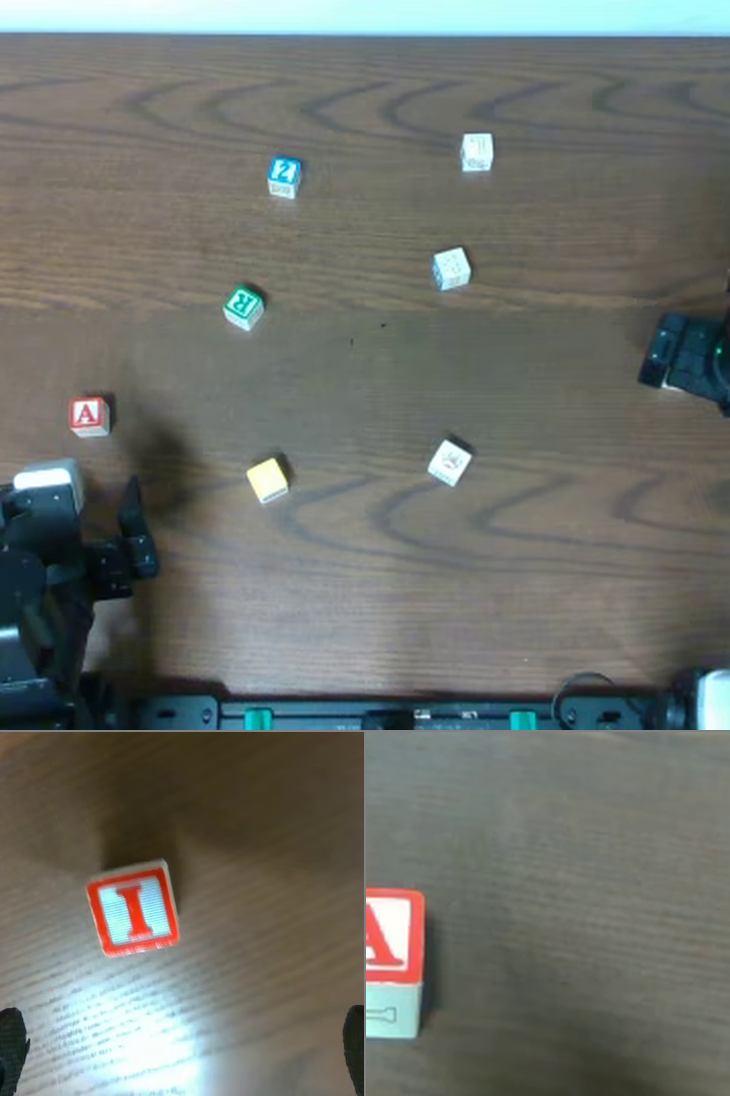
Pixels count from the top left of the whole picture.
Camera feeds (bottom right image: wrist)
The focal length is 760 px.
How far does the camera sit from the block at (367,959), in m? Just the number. 0.188
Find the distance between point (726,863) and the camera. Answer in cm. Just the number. 27.3
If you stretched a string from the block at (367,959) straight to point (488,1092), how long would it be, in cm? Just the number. 5.1
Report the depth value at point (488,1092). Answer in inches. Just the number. 8.1
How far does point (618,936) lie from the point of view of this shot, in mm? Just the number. 246
